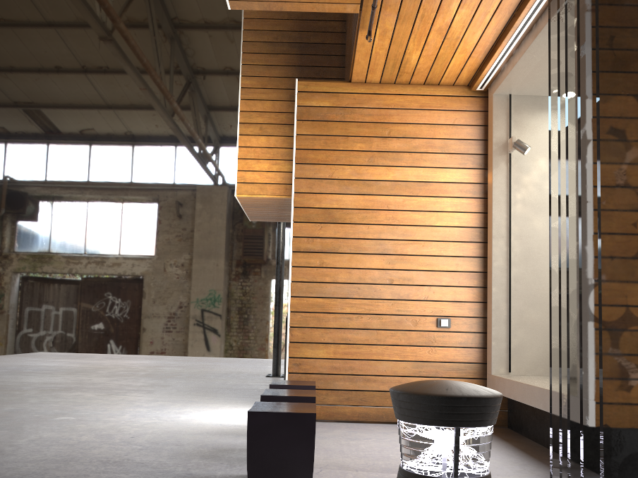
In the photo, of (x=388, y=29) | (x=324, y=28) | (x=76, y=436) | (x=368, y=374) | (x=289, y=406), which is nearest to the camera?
(x=289, y=406)

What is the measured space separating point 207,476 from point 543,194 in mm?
3744

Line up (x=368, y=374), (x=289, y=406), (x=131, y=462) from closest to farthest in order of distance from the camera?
(x=289, y=406), (x=131, y=462), (x=368, y=374)

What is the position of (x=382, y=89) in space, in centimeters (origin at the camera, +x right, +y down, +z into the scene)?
(58, -136, 579)

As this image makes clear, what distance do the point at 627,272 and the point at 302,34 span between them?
6.53 m

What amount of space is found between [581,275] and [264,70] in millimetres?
6318

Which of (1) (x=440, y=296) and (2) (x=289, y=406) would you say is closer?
(2) (x=289, y=406)

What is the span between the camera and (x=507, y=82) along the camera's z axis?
17.5 feet

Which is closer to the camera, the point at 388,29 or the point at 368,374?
the point at 388,29

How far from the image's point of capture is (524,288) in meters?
5.36

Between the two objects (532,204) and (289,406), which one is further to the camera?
(532,204)

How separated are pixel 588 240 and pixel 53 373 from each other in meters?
9.82

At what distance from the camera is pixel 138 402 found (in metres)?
6.36

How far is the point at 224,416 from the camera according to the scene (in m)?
5.55

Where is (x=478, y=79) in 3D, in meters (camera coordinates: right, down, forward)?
(1.38, -1.38, 5.50)

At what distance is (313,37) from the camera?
280 inches

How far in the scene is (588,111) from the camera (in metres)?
1.18

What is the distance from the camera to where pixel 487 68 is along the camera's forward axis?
17.3 ft

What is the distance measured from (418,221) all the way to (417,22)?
5.63 feet

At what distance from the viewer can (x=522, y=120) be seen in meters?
5.57

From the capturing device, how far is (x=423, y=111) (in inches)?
227

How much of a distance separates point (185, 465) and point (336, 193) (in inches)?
113

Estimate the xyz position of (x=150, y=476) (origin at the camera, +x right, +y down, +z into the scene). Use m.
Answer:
(-0.90, 1.27, 3.27)
